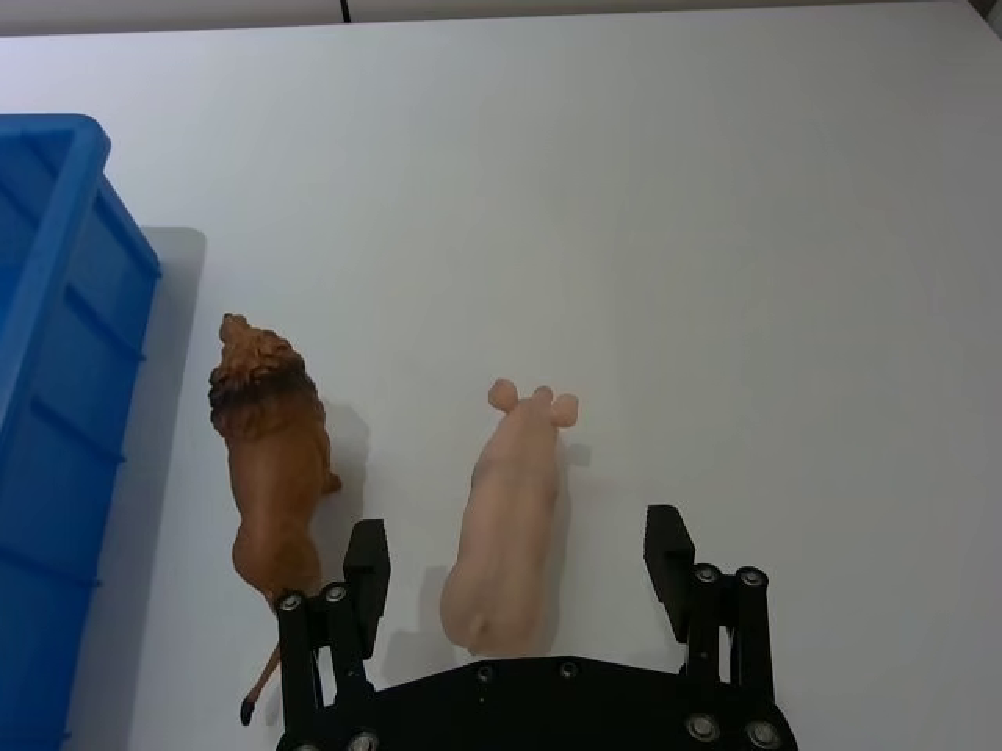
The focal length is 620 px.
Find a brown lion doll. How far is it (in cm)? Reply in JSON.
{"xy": [279, 471], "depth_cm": 18.8}
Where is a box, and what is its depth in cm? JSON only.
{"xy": [63, 393], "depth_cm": 20.6}
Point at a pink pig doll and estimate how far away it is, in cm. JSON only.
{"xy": [509, 532], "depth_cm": 19.2}
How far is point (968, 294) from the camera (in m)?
0.28
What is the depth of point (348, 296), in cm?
28.3
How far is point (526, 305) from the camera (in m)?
0.28
